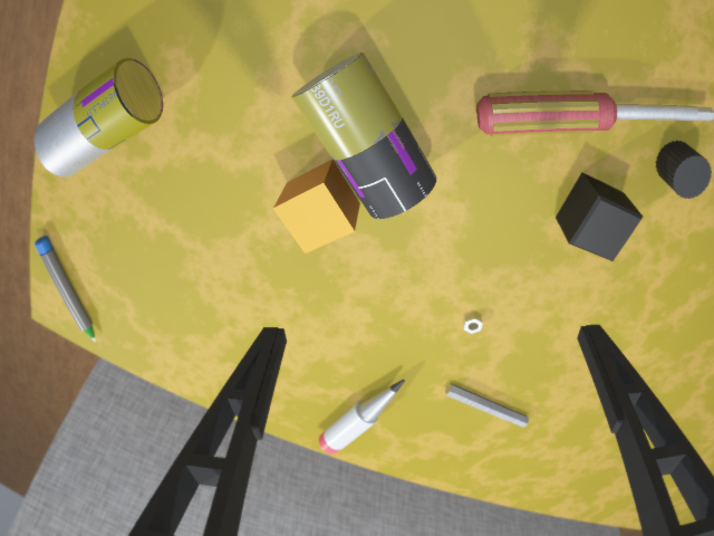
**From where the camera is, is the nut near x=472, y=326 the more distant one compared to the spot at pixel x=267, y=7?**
yes

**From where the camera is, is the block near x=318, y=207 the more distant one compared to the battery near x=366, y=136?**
yes

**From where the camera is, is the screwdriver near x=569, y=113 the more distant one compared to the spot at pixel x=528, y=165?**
no

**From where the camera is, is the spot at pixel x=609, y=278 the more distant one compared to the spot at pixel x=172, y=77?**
yes

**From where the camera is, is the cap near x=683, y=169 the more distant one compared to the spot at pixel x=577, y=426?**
no

